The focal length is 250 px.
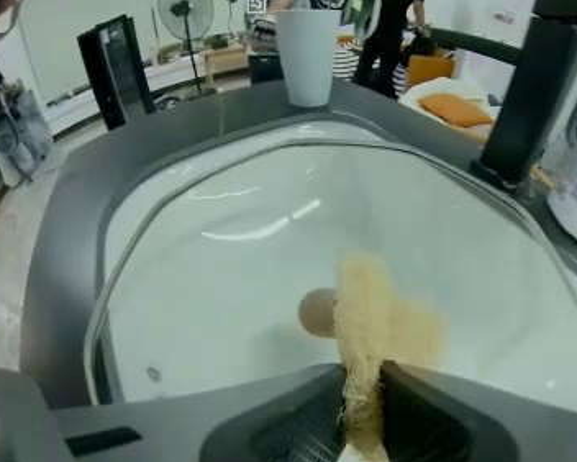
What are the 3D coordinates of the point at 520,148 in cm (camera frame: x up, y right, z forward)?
(7.8, 19.3, 14.5)

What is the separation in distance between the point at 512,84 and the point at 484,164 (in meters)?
0.082

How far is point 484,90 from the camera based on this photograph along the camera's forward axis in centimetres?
149.3

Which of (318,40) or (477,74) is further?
(477,74)

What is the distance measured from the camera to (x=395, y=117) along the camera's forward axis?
11.40 inches

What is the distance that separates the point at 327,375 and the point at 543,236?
19.7 centimetres

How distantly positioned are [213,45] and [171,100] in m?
1.243

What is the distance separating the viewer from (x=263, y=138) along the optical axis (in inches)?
11.51

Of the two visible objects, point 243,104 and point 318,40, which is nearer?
point 318,40

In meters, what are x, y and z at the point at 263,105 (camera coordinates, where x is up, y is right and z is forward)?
(0.173, -0.042, 0.337)

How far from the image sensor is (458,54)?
6.207 ft

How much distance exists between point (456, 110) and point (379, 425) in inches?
79.52

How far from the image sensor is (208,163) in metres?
0.270

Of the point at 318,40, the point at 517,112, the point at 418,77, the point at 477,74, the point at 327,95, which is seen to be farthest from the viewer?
the point at 418,77

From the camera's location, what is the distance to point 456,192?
186 mm

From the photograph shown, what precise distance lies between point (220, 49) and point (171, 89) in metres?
0.849

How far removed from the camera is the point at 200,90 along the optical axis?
9.611 ft

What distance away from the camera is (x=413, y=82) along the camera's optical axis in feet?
6.630

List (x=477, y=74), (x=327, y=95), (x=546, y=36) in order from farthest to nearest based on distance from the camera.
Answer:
(x=477, y=74)
(x=327, y=95)
(x=546, y=36)

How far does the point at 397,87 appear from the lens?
2.191m

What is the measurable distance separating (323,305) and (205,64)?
3705 mm

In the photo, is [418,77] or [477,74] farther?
[418,77]

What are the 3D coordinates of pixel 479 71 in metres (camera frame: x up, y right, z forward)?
(1.483, 1.552, 1.519)
